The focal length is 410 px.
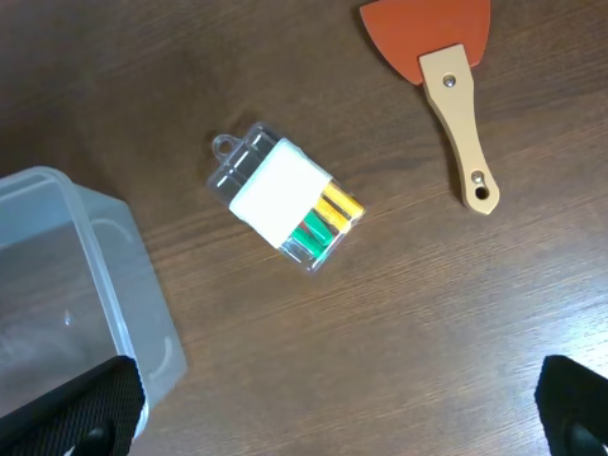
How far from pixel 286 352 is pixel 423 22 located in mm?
287

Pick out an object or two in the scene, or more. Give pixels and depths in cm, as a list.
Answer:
- wooden handle (446,63): 30.6 cm

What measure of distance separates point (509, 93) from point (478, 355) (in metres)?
0.210

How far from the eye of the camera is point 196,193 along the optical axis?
1.181 ft

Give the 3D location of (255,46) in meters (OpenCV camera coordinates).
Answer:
(-0.041, -0.154, 0.351)

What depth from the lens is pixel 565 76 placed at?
0.305m

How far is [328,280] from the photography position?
0.340 metres

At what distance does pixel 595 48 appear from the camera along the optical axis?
0.988 feet

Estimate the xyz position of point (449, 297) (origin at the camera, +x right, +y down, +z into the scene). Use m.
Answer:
(0.117, 0.055, 0.322)

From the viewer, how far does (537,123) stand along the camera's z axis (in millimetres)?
309

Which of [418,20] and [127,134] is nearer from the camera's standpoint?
[418,20]

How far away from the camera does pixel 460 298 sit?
0.321 m

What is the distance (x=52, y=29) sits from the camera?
38.5 cm

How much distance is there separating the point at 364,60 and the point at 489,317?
0.760 feet

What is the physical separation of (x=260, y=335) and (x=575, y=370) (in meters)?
0.294

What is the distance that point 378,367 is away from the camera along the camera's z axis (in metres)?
0.333

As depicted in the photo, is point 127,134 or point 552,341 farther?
point 127,134

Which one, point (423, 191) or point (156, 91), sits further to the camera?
point (156, 91)
